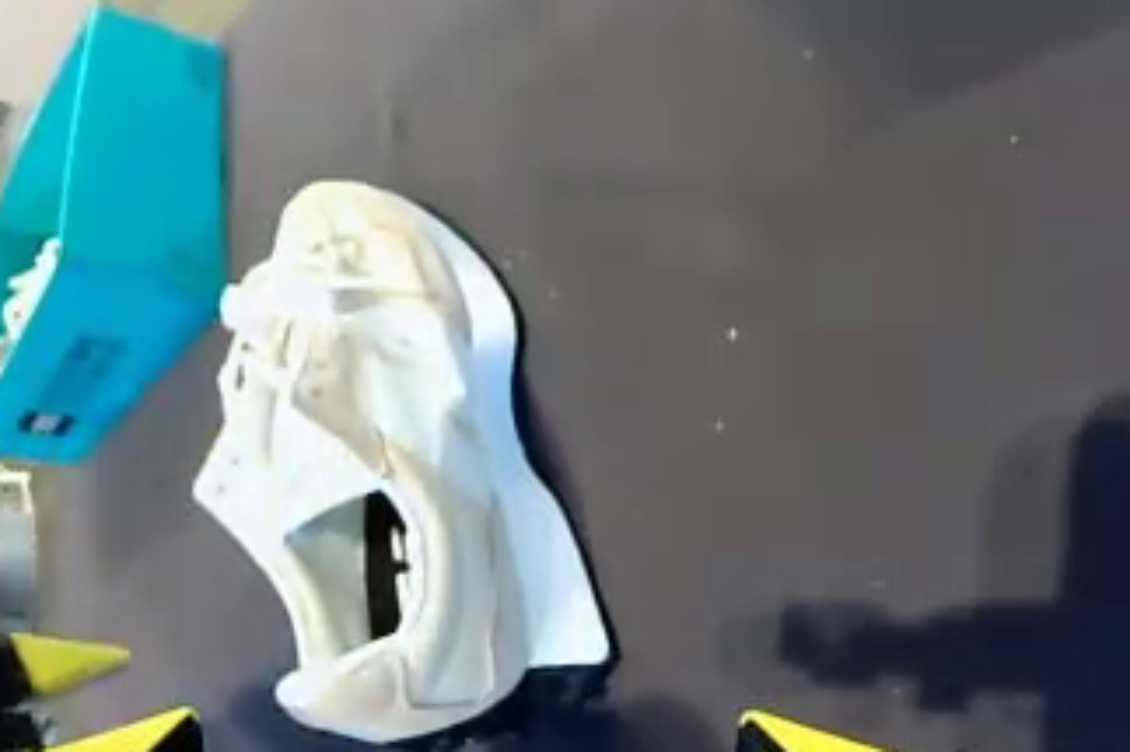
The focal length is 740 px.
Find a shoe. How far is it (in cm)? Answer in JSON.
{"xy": [372, 480], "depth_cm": 25.6}
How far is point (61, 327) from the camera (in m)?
0.492
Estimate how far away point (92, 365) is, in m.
0.558
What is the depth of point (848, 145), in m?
0.230
